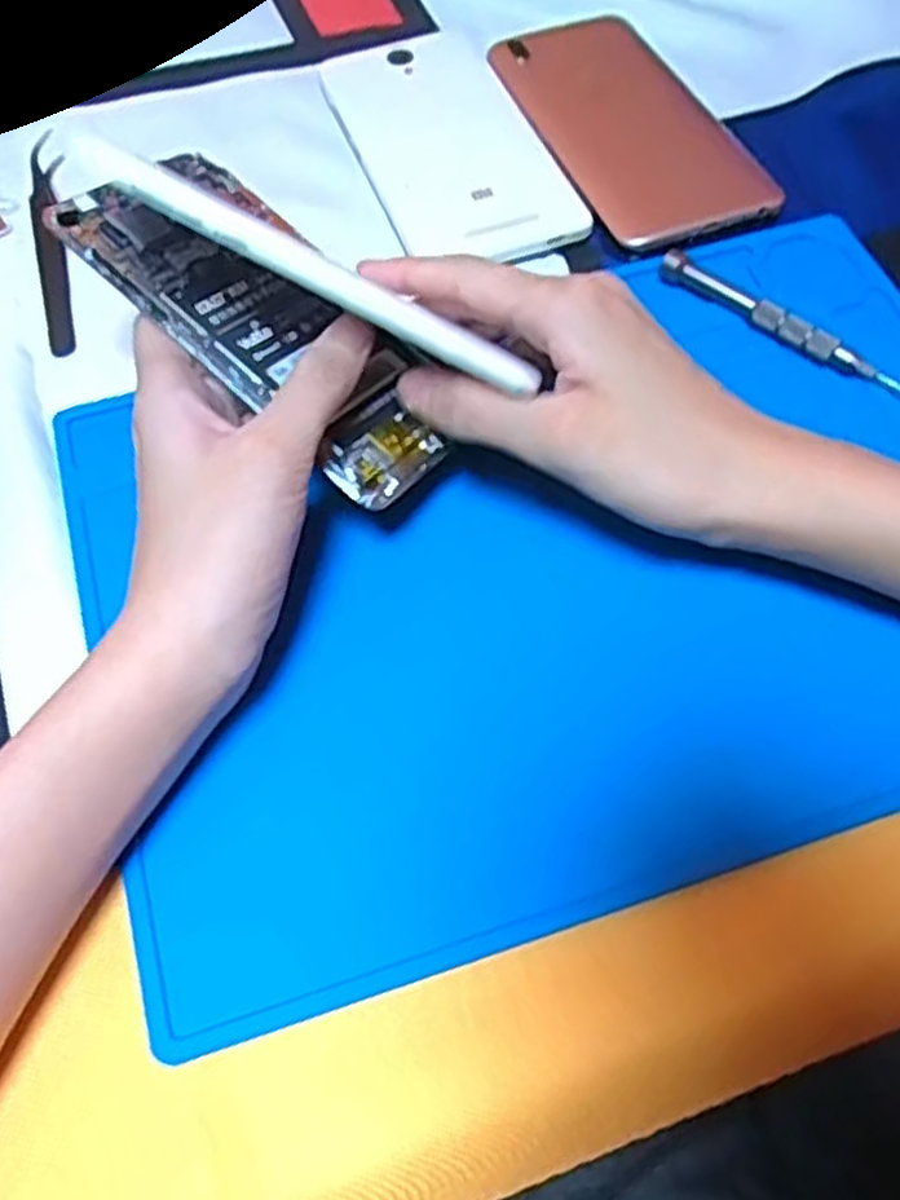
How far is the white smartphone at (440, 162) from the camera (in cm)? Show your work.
Opposite edges: (402, 42), (514, 262)
Real span across the view: about 10.7 cm
Span in pixels = sqrt((514 - 402)^2 + (262 - 42)^2) = 247 px
Focal length: about 960 px
Distance from the camera = focal length * real span / span in pixels = 960 * 10.7 / 247 = 41.6 cm
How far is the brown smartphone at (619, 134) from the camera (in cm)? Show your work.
Opposite edges: (491, 48), (783, 205)
Real span across the view: about 14.6 cm
Span in pixels = sqrt((783 - 491)^2 + (205 - 48)^2) = 332 px
Distance from the camera = focal length * real span / span in pixels = 960 * 14.6 / 332 = 42.2 cm
